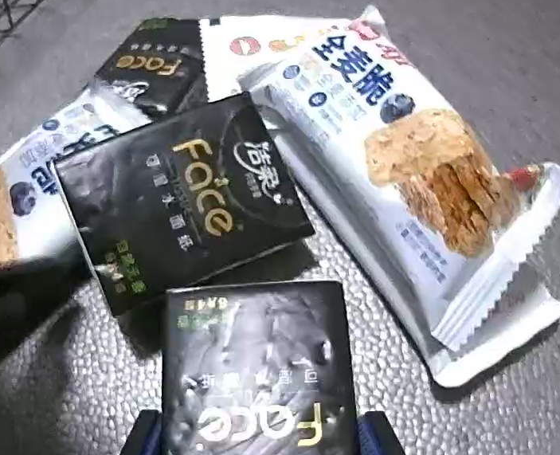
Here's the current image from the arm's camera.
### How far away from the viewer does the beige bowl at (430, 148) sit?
I can't see the beige bowl here.

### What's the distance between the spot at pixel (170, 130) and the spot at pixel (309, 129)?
Estimated: 0.041 m.

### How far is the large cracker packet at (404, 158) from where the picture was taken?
0.127 m or so.

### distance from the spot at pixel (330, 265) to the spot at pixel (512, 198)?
Roughly 0.060 m in a straight line.

